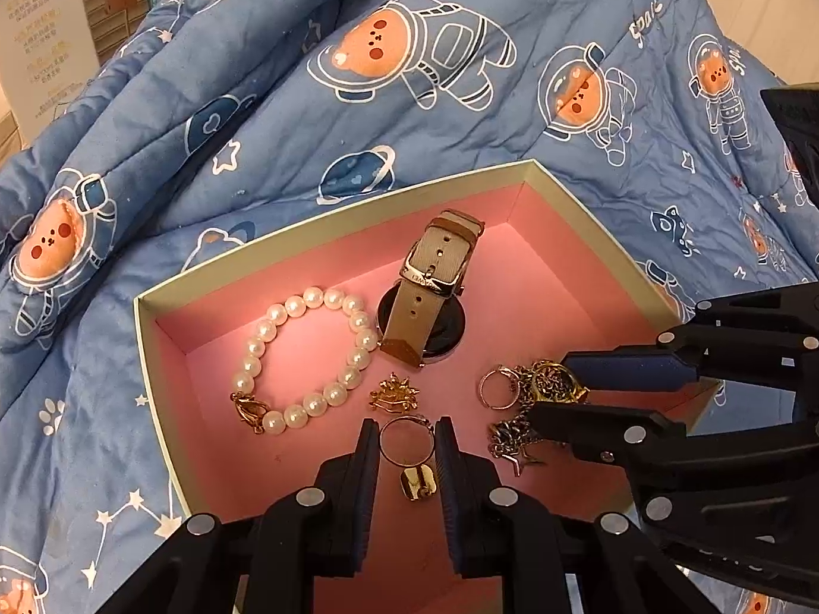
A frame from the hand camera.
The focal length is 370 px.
The photo shows the box at (553, 286), relative to the small gold charm at (395, 396), on the right.
Considering only the image's vertical axis, the way the box at (553, 286) lies from the small gold charm at (395, 396) is up.
